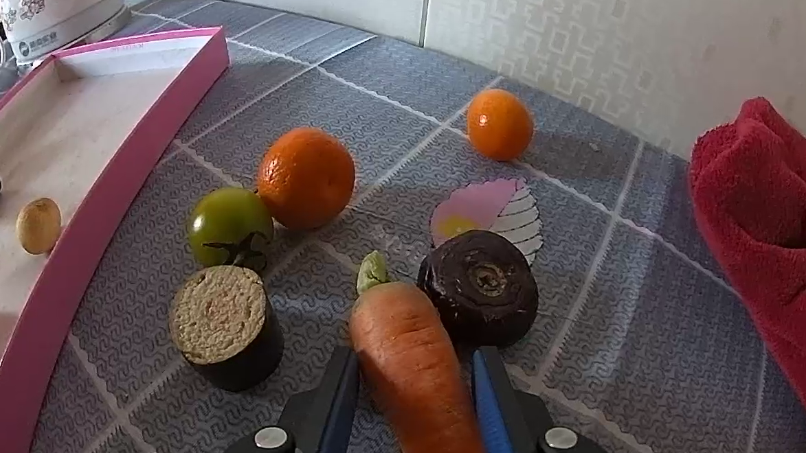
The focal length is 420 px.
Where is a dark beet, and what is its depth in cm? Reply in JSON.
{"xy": [478, 281], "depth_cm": 14.0}
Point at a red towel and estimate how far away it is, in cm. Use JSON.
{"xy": [768, 195], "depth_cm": 13.2}
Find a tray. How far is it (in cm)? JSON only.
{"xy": [81, 132], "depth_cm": 21.0}
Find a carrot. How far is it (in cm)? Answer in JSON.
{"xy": [406, 353], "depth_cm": 11.6}
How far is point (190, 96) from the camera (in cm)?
21.6
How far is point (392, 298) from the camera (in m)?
0.13
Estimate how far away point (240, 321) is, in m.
0.12
